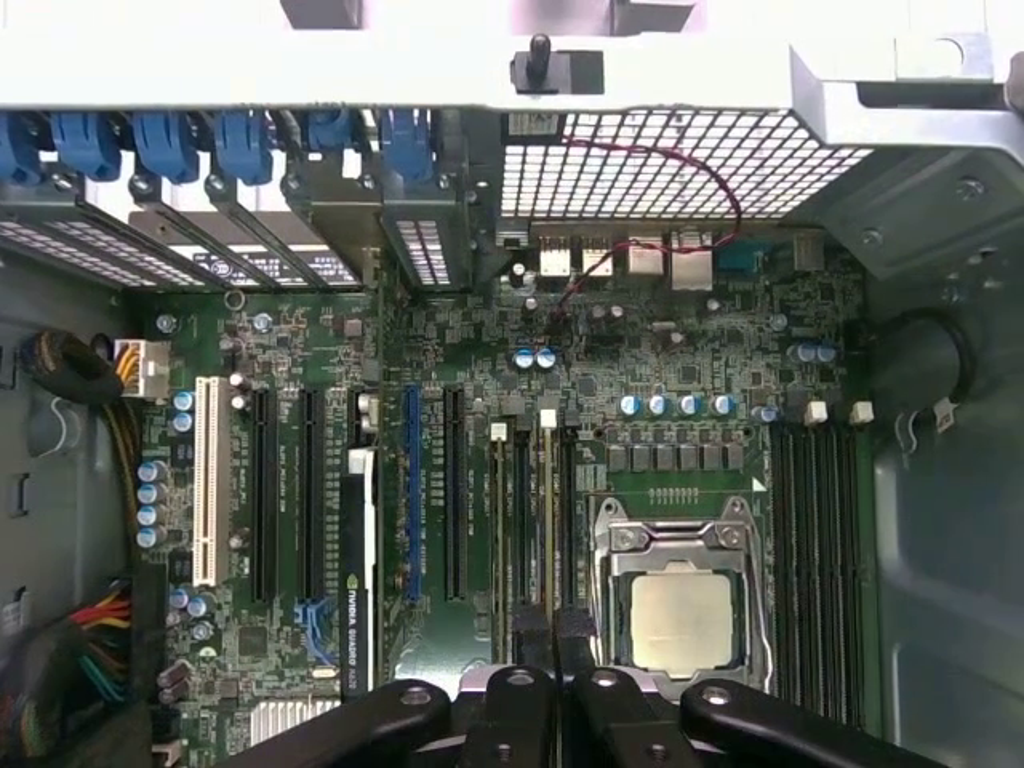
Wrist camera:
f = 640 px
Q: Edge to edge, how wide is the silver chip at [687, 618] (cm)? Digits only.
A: 4
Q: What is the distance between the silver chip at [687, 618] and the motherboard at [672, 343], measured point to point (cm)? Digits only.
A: 12
